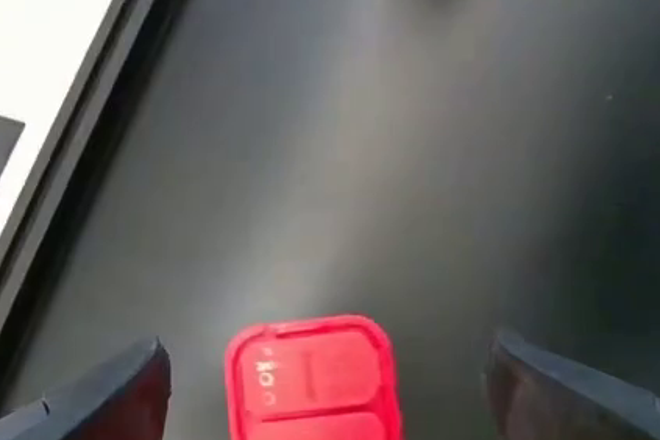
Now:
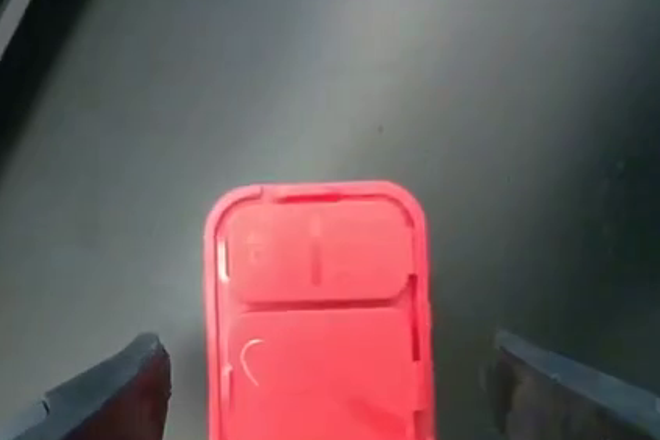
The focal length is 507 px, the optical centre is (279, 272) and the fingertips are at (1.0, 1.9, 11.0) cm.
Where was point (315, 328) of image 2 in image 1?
[313, 431]
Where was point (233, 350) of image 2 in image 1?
out of view
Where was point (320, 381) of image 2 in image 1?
out of view
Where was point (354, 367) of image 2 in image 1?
out of view
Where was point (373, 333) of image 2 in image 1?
[356, 432]
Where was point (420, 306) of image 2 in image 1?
[390, 409]
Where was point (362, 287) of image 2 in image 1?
[345, 398]
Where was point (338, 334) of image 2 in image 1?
[330, 435]
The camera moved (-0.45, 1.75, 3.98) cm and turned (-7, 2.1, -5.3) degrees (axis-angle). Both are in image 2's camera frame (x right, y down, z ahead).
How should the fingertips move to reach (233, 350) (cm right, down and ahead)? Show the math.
Same point in image 1: out of view, so can't triangulate
Depth ≈ 10.3 cm
Right of the camera = (x - centre x) × depth / focal length = (233 - 279) × 10.3 / 507 = -0.9 cm
Down from the camera = (y - centre y) × depth / focal length = (350 - 272) × 10.3 / 507 = 1.6 cm
From the fingertips = (right, down, depth) - fingertips = (-0.9, 1.6, 10.3) - (1.0, 1.9, 11.0) = (-1.9, -0.3, -0.7) cm
Between the fingers? yes
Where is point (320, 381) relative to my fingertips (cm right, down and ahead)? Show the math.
Same point in image 1: out of view, so can't triangulate
Depth ≈ 10.3 cm
Right of the camera = (x - centre x) × depth / focal length = (320 - 279) × 10.3 / 507 = 0.8 cm
Down from the camera = (y - centre y) × depth / focal length = (381 - 272) × 10.3 / 507 = 2.2 cm
From the fingertips = (right, down, depth) - fingertips = (0.8, 2.2, 10.3) - (1.0, 1.9, 11.0) = (-0.2, 0.3, -0.7) cm
Between the fingers? yes
